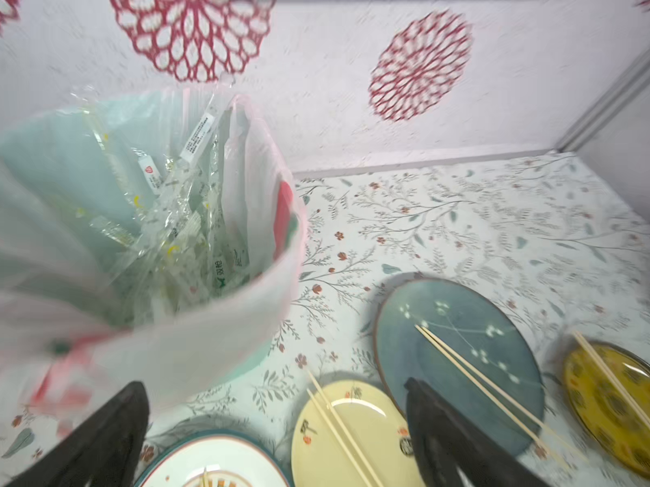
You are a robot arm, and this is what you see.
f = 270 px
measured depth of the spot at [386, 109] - 0.530 m.
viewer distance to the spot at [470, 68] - 0.517 m.
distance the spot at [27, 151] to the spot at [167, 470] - 0.318 m.
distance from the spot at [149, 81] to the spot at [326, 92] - 0.277 m.
